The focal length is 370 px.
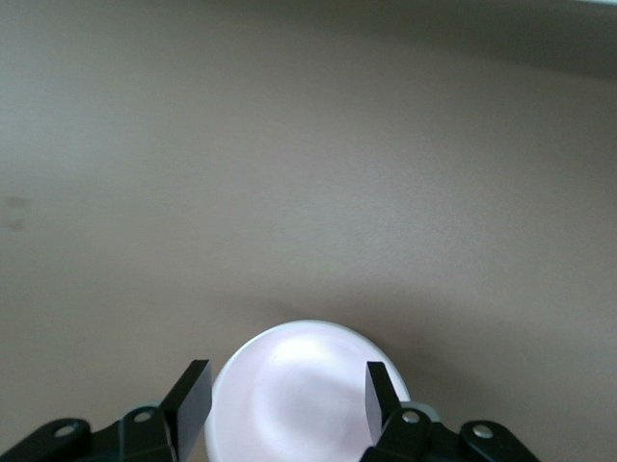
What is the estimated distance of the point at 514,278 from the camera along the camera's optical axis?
246mm

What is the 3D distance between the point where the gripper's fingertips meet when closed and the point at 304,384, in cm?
10.2

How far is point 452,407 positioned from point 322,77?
0.821ft

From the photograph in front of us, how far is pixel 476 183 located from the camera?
0.834 feet

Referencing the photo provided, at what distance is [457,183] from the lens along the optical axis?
0.842ft

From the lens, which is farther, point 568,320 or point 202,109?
point 202,109

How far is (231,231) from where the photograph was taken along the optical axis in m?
0.283

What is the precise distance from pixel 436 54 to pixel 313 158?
0.114m

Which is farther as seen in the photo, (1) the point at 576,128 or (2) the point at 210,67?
(2) the point at 210,67

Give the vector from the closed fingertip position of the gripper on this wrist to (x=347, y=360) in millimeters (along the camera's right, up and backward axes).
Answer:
(35, -22, -87)

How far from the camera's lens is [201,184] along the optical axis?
0.951 ft

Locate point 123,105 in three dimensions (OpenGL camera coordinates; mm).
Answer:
(-156, 108, -308)

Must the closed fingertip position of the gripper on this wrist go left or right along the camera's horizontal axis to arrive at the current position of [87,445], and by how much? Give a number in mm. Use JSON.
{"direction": "left", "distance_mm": 52}

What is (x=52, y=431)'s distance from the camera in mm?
101

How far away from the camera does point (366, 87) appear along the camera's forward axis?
273mm

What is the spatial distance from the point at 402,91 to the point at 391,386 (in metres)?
0.211

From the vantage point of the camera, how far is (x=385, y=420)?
114 mm

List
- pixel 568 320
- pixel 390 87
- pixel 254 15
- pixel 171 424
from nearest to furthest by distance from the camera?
pixel 171 424
pixel 568 320
pixel 390 87
pixel 254 15

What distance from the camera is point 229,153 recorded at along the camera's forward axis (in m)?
0.288

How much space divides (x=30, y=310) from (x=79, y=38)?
9.28 inches

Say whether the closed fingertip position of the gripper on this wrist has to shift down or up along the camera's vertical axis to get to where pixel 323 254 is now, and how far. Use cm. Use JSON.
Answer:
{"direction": "up", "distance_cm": 4.8}

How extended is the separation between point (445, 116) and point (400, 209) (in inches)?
2.85

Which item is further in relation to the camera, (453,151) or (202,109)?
(202,109)

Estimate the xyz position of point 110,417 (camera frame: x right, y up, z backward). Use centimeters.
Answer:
(-15.7, -14.3, -28.9)

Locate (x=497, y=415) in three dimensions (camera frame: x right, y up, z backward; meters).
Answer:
(0.121, -0.117, -0.241)

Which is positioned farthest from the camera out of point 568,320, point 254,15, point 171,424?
point 254,15

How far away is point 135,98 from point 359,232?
0.704 ft
